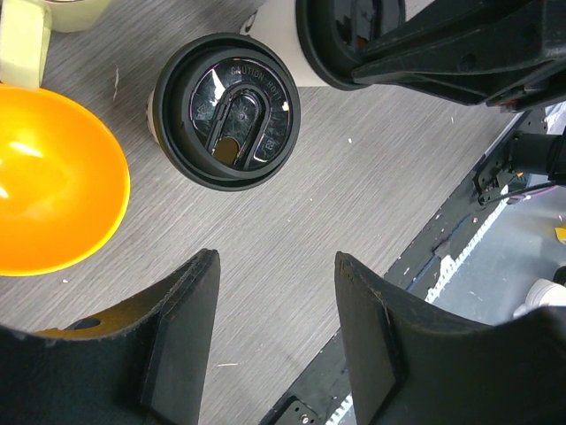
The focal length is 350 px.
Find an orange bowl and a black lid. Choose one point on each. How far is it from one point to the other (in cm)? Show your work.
Orange bowl: pixel (64, 166), depth ≈ 23.8 cm
Black lid: pixel (226, 102), depth ≈ 18.5 cm
Gap in the image plane ≈ 12.4 cm
Depth gap = 23.8 − 18.5 = 5.3 cm
Distance = √(gap in the image plane² + depth gap²) = √(12.4² + 5.3²) = 13.5 cm
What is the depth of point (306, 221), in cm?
38.7
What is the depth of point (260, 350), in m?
0.395
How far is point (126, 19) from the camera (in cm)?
25.5
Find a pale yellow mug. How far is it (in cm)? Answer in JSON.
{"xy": [28, 22], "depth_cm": 15.3}
